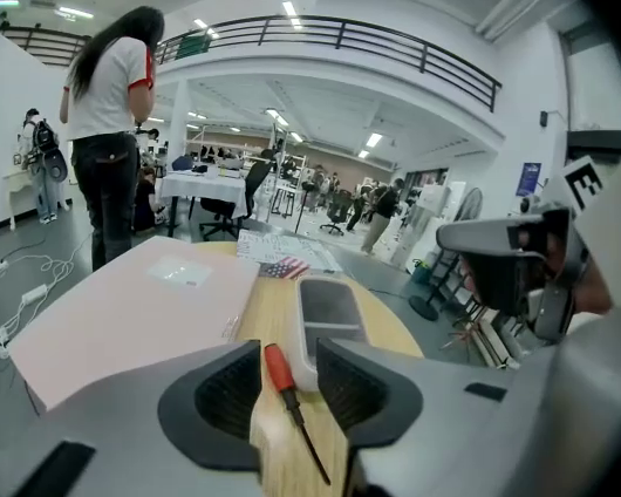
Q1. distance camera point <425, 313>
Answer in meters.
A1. 1.72

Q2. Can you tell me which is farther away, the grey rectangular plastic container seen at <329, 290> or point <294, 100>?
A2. point <294, 100>

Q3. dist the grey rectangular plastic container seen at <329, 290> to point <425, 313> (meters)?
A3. 2.01

